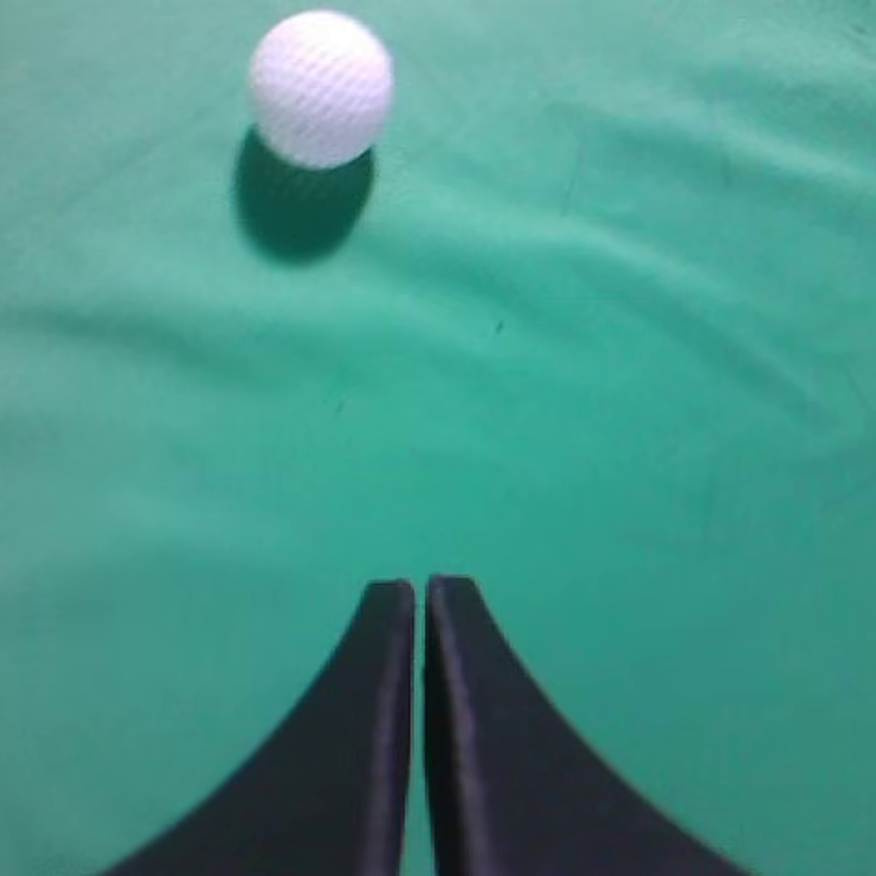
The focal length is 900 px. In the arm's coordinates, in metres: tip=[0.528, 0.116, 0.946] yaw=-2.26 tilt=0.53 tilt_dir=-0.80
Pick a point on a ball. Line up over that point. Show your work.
Ball: at (322, 72)
Where the gripper would land: (387, 597)
Error right in the image ≈ -0.021 m
Error up in the image ≈ 0.133 m
Image right, in the arm's axes = (cos(yaw), sin(yaw)) = (cos(-2.26), sin(-2.26)) = (-0.636, -0.772)
Image up, in the arm's axes = (-sin(yaw), cos(yaw)) = (0.772, -0.636)
Move = error right * image right + error up * image up = -0.021 * (-0.636, -0.772) + 0.133 * (0.772, -0.636) = (0.116, -0.068) m
Goal = tip + move = (0.528, 0.116) + (0.116, -0.068) = (0.644, 0.048) m
Length of the move = sqrt(0.116^2 + (-0.068)^2) = 0.134 m
Already lined up (within 0.02 m)? 0.134 >= 0.02, so no
